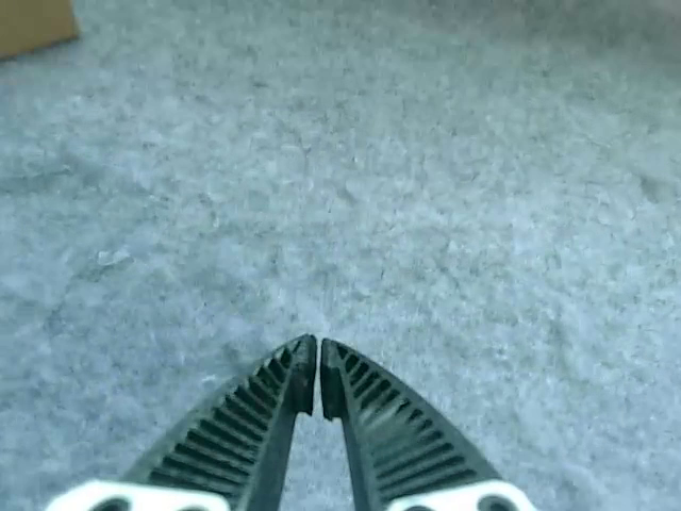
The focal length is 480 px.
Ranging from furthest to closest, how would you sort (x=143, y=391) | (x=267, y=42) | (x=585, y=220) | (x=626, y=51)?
(x=626, y=51)
(x=267, y=42)
(x=585, y=220)
(x=143, y=391)

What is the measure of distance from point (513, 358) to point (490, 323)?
0.058ft

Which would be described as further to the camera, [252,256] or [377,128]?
[377,128]

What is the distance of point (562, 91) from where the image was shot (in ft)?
0.996

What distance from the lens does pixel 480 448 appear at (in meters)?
0.188

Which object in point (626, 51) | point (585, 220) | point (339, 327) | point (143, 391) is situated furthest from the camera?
point (626, 51)

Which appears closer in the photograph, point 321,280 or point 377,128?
point 321,280

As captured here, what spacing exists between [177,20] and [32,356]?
203 millimetres

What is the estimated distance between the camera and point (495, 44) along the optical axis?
0.317m

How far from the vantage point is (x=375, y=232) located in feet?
0.752

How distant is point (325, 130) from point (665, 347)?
197 mm

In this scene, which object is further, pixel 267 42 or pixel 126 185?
pixel 267 42

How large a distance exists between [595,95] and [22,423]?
344 mm

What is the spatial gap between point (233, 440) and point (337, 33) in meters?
0.271

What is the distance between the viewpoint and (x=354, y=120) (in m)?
0.263

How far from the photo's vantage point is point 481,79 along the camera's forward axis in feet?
0.976

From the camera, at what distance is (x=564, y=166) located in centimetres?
27.1

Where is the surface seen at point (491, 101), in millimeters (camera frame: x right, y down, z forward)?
(83, -93, 288)

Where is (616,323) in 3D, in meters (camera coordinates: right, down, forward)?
(0.124, 0.031, 0.226)

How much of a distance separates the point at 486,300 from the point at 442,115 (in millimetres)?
116

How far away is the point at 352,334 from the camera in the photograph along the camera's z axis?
203 millimetres

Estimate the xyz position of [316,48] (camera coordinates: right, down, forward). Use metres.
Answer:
(-0.022, -0.125, 0.289)

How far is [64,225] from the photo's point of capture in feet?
0.679
